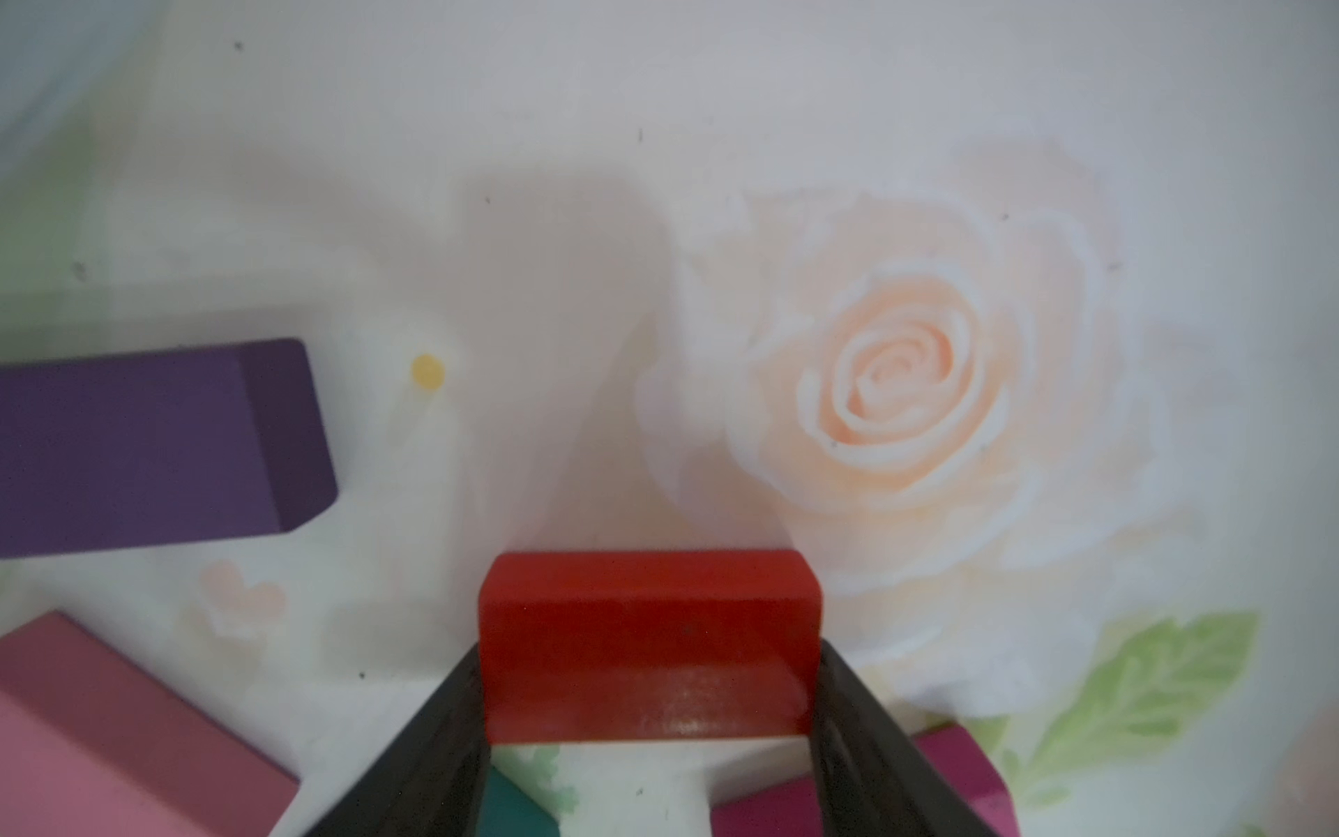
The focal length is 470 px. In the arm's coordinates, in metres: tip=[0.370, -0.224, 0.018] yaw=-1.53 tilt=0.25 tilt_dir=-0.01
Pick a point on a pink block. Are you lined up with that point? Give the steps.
Pink block: pixel (107, 732)
Where the gripper would land: (655, 670)
Gap right in the image ≈ -0.102 m
Gap up in the image ≈ -0.004 m
Image right, in the arm's axes = (cos(yaw), sin(yaw)) = (cos(-1.53), sin(-1.53)) = (0.041, -0.999)
Image up, in the arm's axes = (-sin(yaw), cos(yaw)) = (0.999, 0.041)
Move = gap right · image right + gap up · image up = -0.102 · (0.041, -0.999) + (-0.004) · (0.999, 0.041) = (-0.008, 0.102) m
New position = tip + move = (0.370, -0.224) + (-0.008, 0.102) = (0.362, -0.122) m
Distance to move = √((-0.008)² + 0.102²) = 0.102 m
Lined up (within 0.02 m)? 0.102 ≥ 0.02, so no
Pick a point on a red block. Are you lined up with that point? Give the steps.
Red block: pixel (648, 602)
Where the gripper would land: (655, 670)
Gap right in the image ≈ -0.001 m
Gap up in the image ≈ 0.021 m
Image right, in the arm's axes = (cos(yaw), sin(yaw)) = (cos(-1.53), sin(-1.53)) = (0.041, -0.999)
Image up, in the arm's axes = (-sin(yaw), cos(yaw)) = (0.999, 0.041)
Move = gap right · image right + gap up · image up = -0.001 · (0.041, -0.999) + 0.021 · (0.999, 0.041) = (0.021, 0.002) m
New position = tip + move = (0.370, -0.224) + (0.021, 0.002) = (0.391, -0.222) m
Distance to move = √(0.021² + 0.002²) = 0.021 m
Lined up (within 0.02 m)? 0.021 ≥ 0.02, so no
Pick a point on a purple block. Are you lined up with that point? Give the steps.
Purple block: pixel (152, 442)
Where the gripper would land: (655, 670)
Gap right in the image ≈ -0.080 m
Gap up in the image ≈ 0.048 m
Image right, in the arm's axes = (cos(yaw), sin(yaw)) = (cos(-1.53), sin(-1.53)) = (0.041, -0.999)
Image up, in the arm's axes = (-sin(yaw), cos(yaw)) = (0.999, 0.041)
Move = gap right · image right + gap up · image up = -0.080 · (0.041, -0.999) + 0.048 · (0.999, 0.041) = (0.045, 0.082) m
New position = tip + move = (0.370, -0.224) + (0.045, 0.082) = (0.415, -0.142) m
Distance to move = √(0.045² + 0.082²) = 0.094 m
Lined up (within 0.02 m)? 0.094 ≥ 0.02, so no
